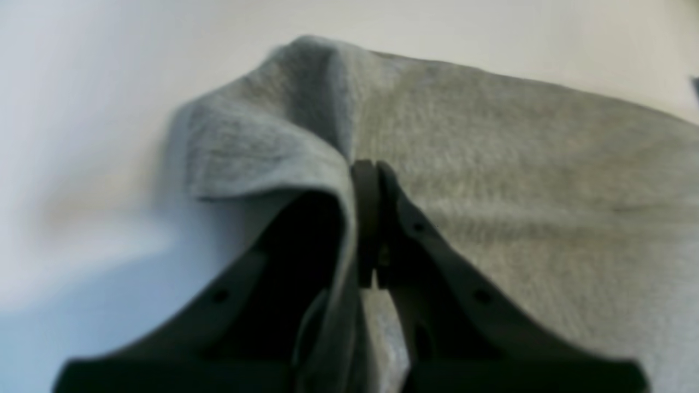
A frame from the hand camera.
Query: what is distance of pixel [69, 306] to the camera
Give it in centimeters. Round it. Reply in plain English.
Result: It's 10 centimetres away.
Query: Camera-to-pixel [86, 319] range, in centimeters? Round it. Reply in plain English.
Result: Its depth is about 10 centimetres.
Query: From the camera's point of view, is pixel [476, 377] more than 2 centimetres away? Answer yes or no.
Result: yes
